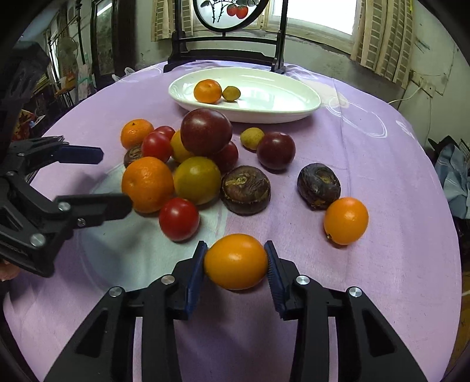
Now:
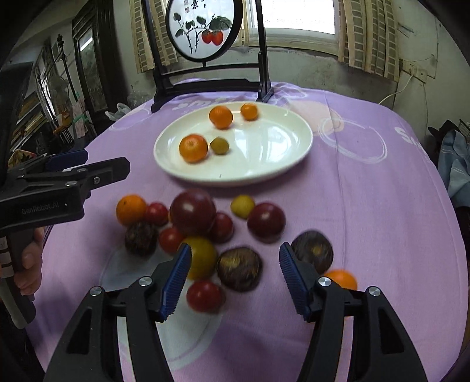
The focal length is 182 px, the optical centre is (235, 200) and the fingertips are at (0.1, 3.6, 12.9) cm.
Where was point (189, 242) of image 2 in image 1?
[194, 161]
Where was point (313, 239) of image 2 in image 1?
[322, 169]
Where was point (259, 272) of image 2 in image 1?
[267, 193]
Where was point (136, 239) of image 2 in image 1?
[139, 157]
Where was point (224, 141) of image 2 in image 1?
[237, 90]
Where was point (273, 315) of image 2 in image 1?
[279, 239]
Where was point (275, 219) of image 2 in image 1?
[286, 147]
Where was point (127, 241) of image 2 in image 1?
[128, 160]
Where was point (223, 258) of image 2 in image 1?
[229, 180]
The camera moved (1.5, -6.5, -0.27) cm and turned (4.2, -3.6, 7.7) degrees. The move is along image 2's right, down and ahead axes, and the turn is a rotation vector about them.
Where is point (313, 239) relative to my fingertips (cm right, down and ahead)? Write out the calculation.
In image 1: (322, 169)
Lens distortion: too large to triangulate
Depth ≈ 15.5 cm
Right of the camera ≈ 7.2 cm
Down from the camera ≈ 3.6 cm
Offset = (right, down, depth) - fingertips = (7.2, 3.6, 15.5) - (0.1, 3.6, 12.9) = (7.1, 0.0, 2.6) cm
Between the fingers? no
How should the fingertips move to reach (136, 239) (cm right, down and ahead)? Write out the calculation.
In image 1: (139, 157)
Lens distortion: too large to triangulate
Depth ≈ 17.3 cm
Right of the camera ≈ -10.8 cm
Down from the camera ≈ 4.3 cm
Offset = (right, down, depth) - fingertips = (-10.8, 4.3, 17.3) - (0.1, 3.6, 12.9) = (-10.9, 0.7, 4.4) cm
Between the fingers? no
